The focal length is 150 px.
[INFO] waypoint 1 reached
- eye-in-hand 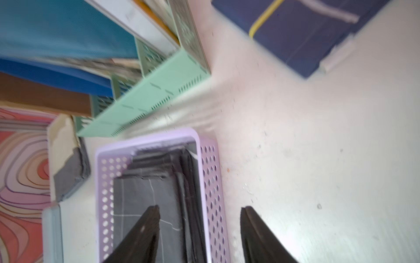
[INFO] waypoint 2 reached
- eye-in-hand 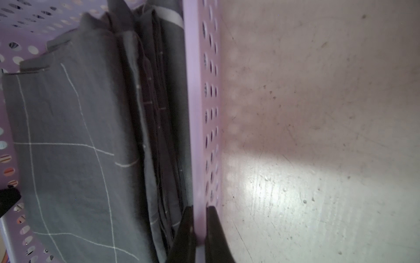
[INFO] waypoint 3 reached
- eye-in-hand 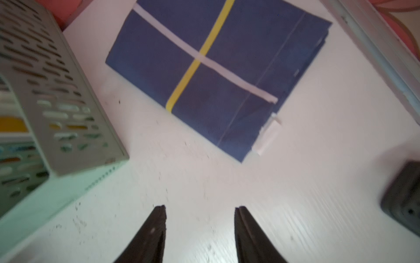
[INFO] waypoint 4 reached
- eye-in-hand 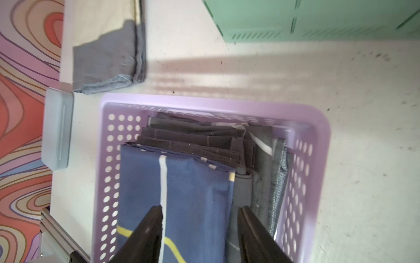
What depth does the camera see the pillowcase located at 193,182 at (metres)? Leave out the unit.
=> 0.150
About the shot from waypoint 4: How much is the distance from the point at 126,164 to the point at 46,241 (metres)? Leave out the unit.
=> 0.539
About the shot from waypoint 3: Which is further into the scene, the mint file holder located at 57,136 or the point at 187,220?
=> point at 187,220
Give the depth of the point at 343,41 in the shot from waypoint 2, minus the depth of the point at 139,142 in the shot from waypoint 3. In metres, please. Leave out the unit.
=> -0.111
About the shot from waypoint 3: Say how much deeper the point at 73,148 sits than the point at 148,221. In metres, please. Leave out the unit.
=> 0.066
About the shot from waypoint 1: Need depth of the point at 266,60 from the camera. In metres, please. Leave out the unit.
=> 0.249
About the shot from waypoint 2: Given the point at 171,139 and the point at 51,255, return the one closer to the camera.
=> point at 171,139
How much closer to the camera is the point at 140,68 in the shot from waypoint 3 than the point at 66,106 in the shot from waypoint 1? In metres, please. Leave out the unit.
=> 0.094
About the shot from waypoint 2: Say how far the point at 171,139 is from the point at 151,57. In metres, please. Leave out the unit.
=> 0.056
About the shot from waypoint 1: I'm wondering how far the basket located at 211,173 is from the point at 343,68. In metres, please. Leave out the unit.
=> 0.229
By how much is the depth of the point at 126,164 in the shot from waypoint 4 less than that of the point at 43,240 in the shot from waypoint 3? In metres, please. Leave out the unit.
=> 0.050
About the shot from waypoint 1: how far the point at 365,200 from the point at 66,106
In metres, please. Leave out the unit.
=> 0.502
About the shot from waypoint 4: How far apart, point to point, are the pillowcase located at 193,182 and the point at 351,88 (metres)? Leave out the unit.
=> 0.184
